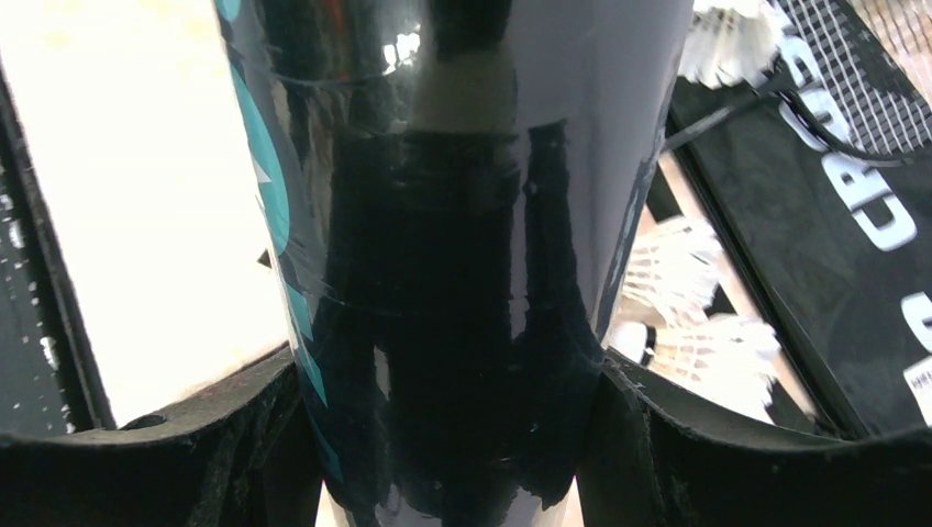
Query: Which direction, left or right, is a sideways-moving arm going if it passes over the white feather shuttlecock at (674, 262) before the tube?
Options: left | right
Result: left
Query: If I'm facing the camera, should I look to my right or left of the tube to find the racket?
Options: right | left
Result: left
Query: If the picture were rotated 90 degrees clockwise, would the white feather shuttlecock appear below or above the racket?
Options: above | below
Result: above
